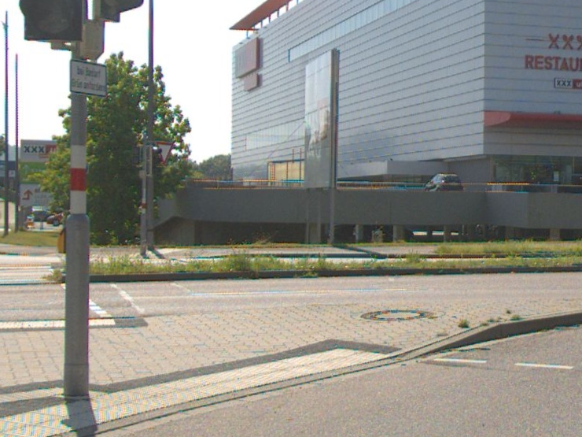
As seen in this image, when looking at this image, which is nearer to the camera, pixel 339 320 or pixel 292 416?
pixel 292 416

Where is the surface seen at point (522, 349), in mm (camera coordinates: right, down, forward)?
(2068, 1124, 11278)

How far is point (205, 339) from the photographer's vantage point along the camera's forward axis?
12.0 m

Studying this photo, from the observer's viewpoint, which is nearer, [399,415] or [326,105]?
[399,415]

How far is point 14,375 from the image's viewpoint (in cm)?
1002

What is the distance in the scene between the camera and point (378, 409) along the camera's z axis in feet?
28.1

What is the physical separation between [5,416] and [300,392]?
2.05 metres

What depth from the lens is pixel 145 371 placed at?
33.6 ft

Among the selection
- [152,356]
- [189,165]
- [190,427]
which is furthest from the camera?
[189,165]

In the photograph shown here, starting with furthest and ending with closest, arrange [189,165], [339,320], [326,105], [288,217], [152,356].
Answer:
[189,165]
[288,217]
[326,105]
[339,320]
[152,356]

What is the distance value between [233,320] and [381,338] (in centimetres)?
193

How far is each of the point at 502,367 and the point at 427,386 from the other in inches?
42.3

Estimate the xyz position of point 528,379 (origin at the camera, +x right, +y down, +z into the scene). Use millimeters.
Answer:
(1852, 1209, 9857)

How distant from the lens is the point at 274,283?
19.4 meters

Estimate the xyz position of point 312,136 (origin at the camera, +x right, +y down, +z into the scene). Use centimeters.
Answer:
(76, -269, 4424)

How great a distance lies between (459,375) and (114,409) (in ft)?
9.19

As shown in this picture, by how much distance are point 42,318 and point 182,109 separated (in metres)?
43.1

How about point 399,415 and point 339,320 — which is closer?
point 399,415

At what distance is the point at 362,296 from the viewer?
16749 millimetres

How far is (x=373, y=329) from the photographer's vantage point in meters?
12.3

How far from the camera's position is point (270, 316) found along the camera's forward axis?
43.4 feet

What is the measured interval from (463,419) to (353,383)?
5.00 ft

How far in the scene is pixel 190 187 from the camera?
54508 millimetres
